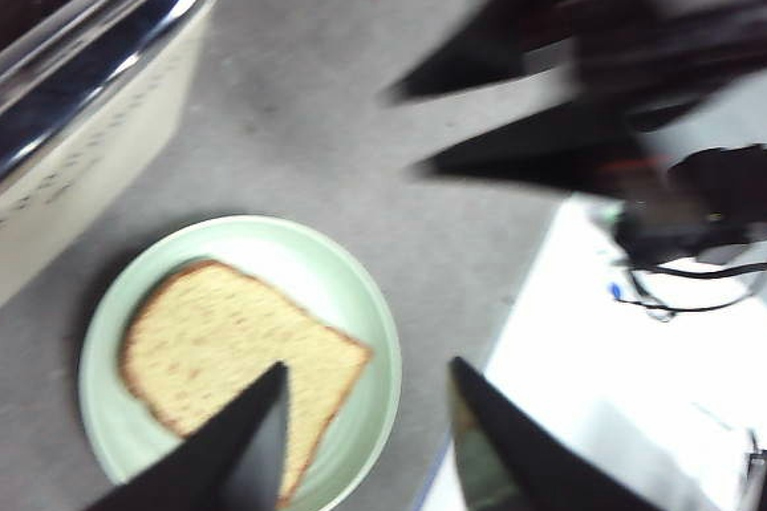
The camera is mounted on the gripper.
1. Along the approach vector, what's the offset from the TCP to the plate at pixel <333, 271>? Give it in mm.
About 307 millimeters.
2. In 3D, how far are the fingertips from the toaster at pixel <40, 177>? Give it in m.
About 0.186 meters straight-line.
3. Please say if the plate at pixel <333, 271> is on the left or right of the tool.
Looks like left.
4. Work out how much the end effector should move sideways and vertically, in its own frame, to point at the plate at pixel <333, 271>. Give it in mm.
Move the gripper 28 millimeters to the left and 115 millimeters down.
